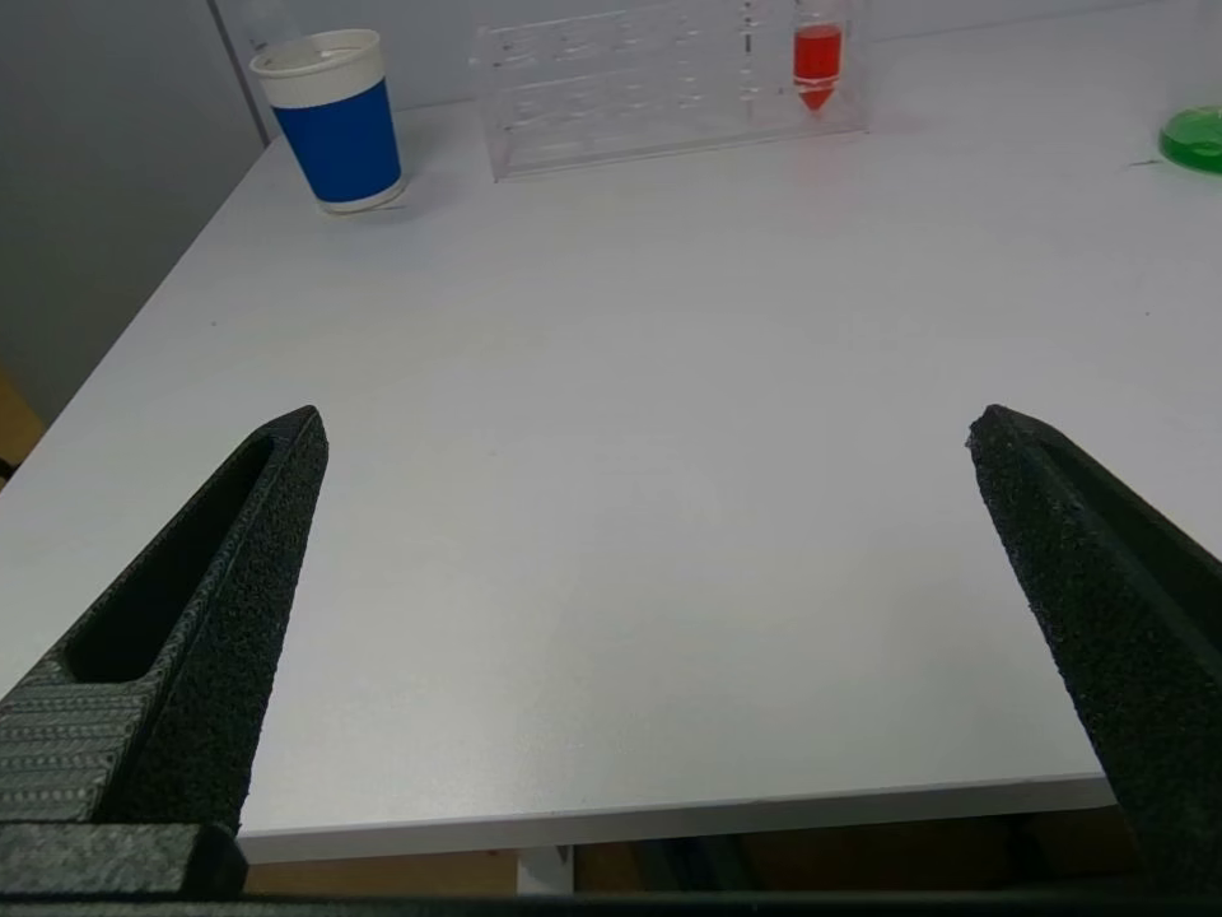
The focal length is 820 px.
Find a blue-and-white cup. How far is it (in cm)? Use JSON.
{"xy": [320, 71], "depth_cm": 46.7}
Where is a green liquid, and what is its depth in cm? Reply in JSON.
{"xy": [1220, 138], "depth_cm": 40.9}
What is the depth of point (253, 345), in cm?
42.1
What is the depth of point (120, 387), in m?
0.408
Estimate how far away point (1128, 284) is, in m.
0.353
